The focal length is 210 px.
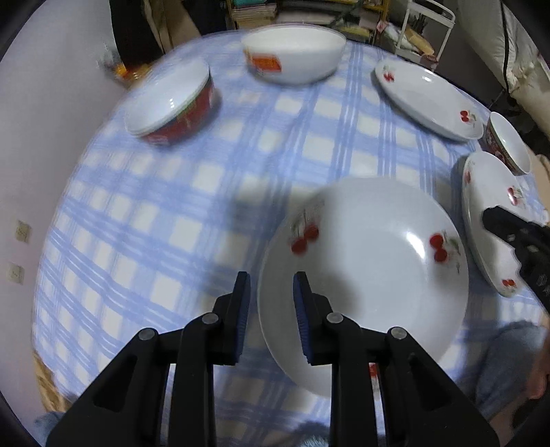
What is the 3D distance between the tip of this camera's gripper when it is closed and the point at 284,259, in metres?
0.03

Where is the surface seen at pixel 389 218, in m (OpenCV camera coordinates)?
(0.102, -0.005, 0.165)

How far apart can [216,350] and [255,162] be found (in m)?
0.17

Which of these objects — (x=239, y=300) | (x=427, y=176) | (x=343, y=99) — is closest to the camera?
(x=239, y=300)

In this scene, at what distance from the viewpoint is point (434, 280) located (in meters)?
0.15

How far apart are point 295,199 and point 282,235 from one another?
0.138ft

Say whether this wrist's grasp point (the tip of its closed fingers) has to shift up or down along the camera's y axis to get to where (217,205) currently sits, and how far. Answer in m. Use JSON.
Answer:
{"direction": "up", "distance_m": 0.052}

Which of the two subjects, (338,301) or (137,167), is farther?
(137,167)

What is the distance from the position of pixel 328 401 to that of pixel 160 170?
282 millimetres

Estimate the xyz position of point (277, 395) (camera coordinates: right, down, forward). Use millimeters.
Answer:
(4, 146, 138)

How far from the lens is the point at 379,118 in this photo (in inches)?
8.11

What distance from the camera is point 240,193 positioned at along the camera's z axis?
0.19 meters

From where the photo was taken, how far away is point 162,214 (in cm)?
18.8

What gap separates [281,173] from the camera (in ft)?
0.62

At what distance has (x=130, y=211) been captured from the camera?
0.19 m

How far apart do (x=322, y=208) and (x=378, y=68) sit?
0.26 metres

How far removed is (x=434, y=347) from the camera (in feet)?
0.39

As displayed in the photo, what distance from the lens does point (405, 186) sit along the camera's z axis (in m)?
0.16

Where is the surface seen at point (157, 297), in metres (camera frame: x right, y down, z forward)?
(-0.105, 0.067, 0.165)

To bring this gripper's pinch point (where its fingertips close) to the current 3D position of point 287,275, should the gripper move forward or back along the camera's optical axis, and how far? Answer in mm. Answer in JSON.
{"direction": "forward", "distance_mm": 25}

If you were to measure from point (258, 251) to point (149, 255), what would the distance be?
0.11m

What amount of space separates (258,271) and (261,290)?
24 millimetres

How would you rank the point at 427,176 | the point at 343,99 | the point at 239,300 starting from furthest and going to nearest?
1. the point at 343,99
2. the point at 427,176
3. the point at 239,300

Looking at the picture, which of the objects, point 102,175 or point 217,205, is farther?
point 102,175

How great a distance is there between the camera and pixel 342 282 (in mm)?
158

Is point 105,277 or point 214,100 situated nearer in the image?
point 105,277

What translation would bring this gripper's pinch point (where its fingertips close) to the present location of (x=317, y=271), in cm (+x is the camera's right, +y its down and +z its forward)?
(3.5, 0.3, 3.0)
